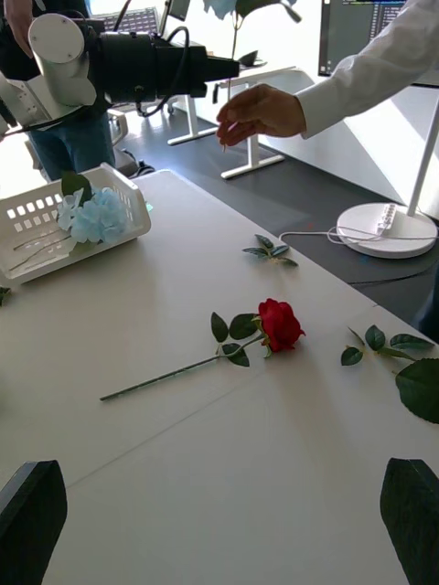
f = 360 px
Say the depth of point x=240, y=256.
32.1 inches
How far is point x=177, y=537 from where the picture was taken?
16.2 inches
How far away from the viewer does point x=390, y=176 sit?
90.2 inches
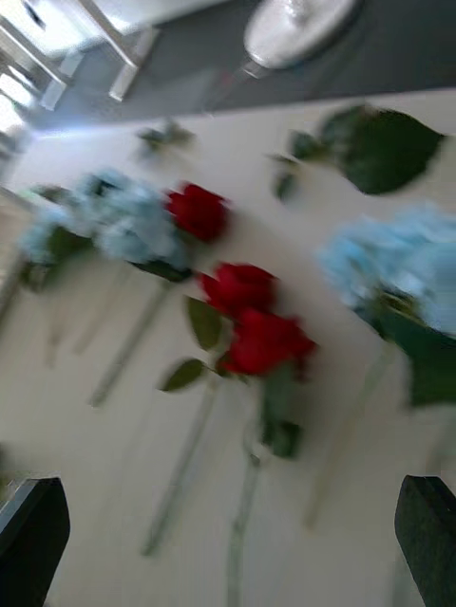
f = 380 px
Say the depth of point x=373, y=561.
11.6 inches
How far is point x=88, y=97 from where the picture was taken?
114.0 inches
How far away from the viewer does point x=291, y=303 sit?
16.4 inches
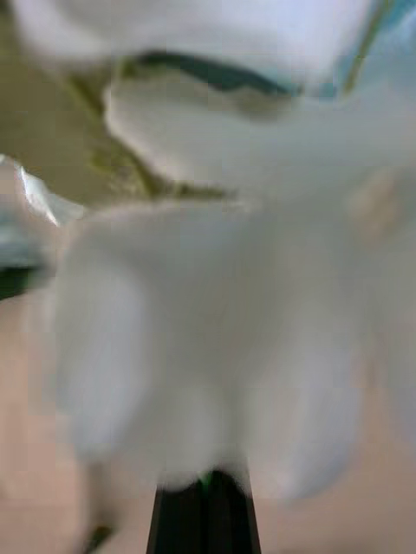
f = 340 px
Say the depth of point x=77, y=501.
13.3 inches
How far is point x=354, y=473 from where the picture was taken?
14.4 inches
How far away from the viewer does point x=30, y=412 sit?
12.7 inches
